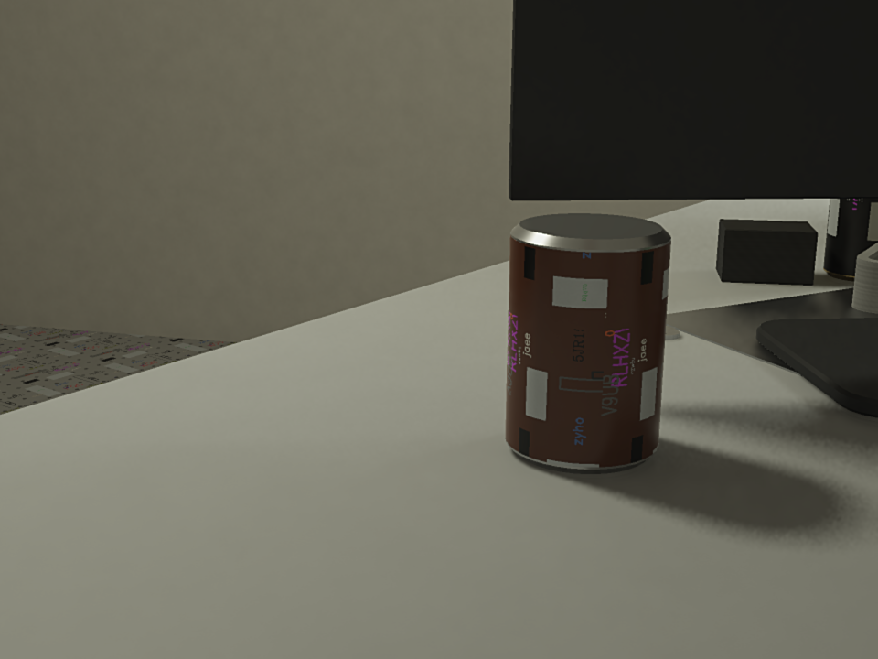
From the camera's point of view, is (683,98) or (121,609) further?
(683,98)

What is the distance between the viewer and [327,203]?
362.2 centimetres

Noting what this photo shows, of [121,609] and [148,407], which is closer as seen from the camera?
[121,609]

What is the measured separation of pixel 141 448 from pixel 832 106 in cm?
41.0

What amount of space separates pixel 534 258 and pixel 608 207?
2950 millimetres

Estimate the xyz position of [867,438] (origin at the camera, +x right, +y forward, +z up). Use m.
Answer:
(0.215, 0.594, -0.055)

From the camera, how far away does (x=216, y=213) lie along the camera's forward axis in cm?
371.6

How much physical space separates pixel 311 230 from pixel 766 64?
3073 millimetres

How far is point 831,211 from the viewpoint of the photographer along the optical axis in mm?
936

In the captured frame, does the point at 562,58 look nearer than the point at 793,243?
Yes

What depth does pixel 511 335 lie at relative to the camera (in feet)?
1.815

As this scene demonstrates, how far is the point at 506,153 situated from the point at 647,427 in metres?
2.961

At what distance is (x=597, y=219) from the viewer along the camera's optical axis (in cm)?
56.5

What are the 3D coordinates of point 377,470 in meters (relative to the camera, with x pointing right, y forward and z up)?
(-0.029, 0.548, -0.065)

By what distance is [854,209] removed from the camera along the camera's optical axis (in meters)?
0.916

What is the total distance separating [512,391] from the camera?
55.8 cm

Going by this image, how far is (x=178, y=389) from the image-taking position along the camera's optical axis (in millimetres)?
660
